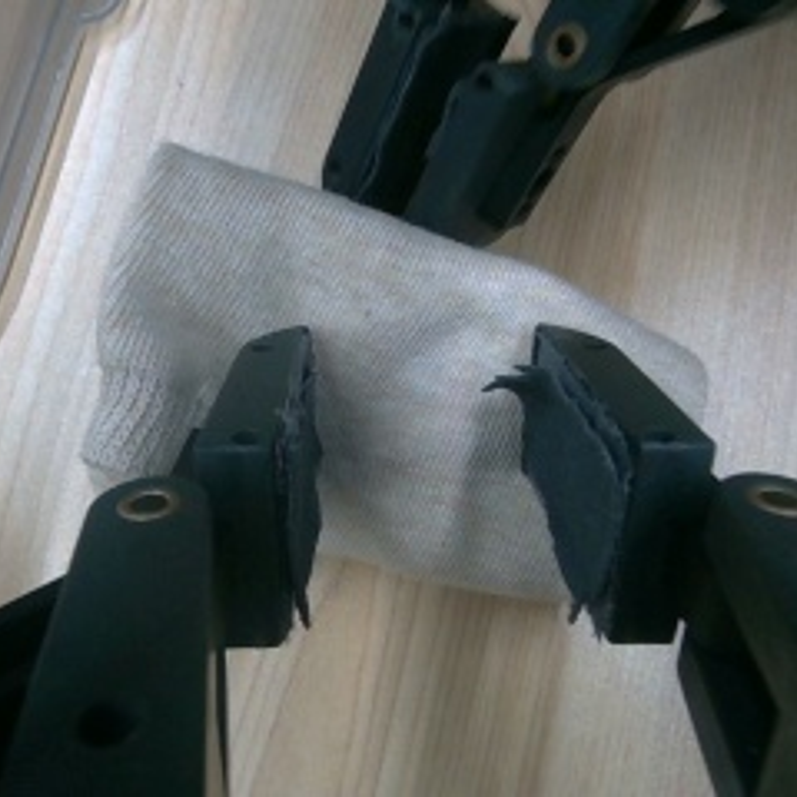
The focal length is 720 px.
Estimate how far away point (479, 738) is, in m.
0.124
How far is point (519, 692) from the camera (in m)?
0.124
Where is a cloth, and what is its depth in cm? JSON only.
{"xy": [257, 257], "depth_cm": 9.1}
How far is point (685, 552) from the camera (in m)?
0.075
